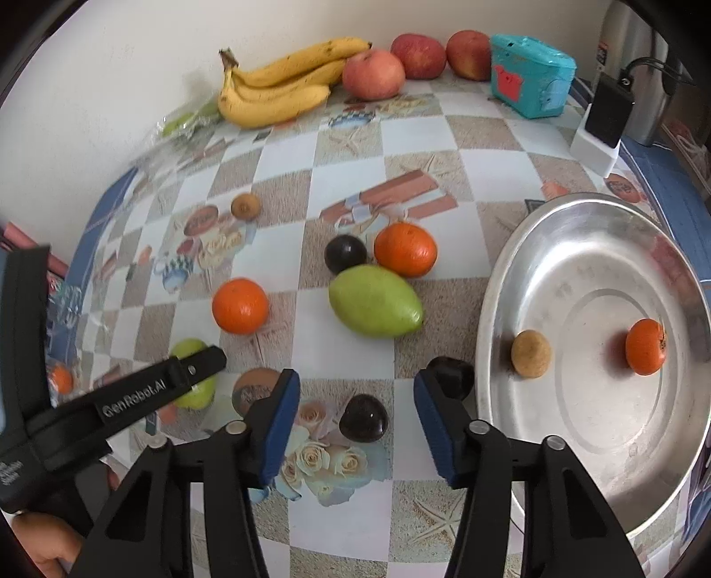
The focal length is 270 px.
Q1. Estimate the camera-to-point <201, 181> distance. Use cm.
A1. 27.8

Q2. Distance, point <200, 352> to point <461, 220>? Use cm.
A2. 19.8

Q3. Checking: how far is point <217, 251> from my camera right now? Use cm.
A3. 22.6

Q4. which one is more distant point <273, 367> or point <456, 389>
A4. point <273, 367>

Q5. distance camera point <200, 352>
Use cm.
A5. 15.4

